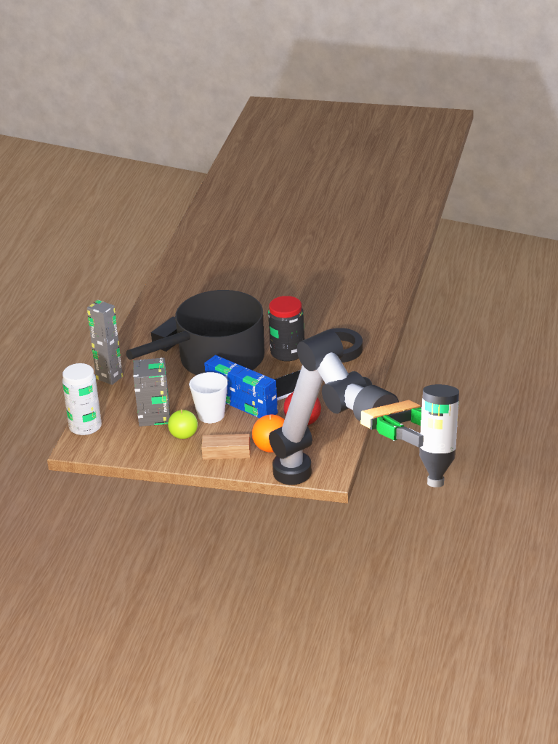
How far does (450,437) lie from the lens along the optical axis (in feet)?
10.445

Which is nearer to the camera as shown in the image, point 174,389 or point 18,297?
point 174,389

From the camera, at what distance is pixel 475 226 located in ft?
20.626

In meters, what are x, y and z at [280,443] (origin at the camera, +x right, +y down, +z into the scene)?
(0.002, 0.147, 3.662)

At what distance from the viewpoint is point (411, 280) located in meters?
4.349

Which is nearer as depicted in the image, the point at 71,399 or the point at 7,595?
the point at 71,399

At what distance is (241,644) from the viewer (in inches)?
181.01

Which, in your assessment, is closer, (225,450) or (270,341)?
(225,450)

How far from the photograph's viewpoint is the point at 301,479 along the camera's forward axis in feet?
12.156

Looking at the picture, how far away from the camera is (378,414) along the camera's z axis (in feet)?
10.758

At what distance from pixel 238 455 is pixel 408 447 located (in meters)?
1.533

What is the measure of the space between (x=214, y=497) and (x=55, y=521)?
455 mm

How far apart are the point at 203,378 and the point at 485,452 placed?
60.00 inches

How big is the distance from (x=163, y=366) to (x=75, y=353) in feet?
6.319

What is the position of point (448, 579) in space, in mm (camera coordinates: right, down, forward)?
(452, 553, 4764)

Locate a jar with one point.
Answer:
(285, 327)

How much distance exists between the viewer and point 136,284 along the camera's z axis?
607.6 centimetres

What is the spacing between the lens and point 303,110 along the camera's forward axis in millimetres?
5140
